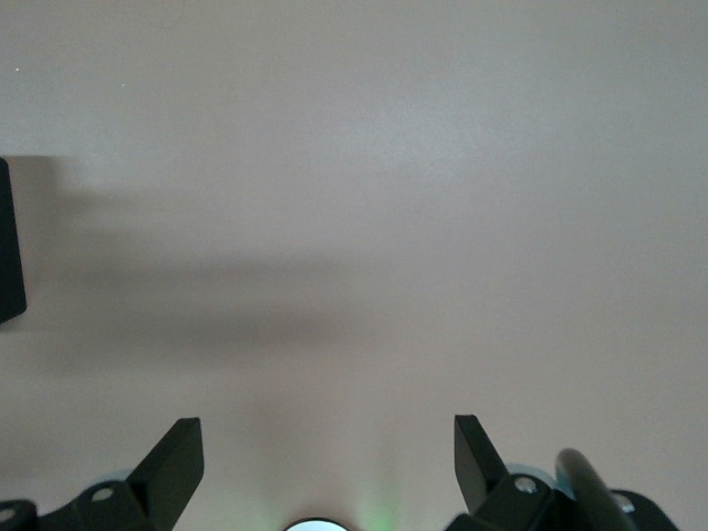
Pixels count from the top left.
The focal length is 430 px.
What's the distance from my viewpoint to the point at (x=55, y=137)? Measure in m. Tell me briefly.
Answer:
The point at (x=55, y=137) sits 0.589 meters from the camera.
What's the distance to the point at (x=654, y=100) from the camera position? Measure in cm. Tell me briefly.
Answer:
From where the picture was taken, the point at (x=654, y=100) is about 58.5 centimeters away.
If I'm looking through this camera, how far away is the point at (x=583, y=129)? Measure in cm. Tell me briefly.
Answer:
The distance from the camera to the point at (x=583, y=129) is 59.2 centimeters.
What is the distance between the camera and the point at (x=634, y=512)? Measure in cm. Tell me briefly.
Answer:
The distance from the camera to the point at (x=634, y=512) is 9.2 centimeters.
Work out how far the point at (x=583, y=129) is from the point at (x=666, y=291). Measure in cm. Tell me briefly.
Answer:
From the point at (x=583, y=129) to the point at (x=666, y=291) it is 27.3 centimeters.
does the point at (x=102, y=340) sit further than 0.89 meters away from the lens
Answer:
no
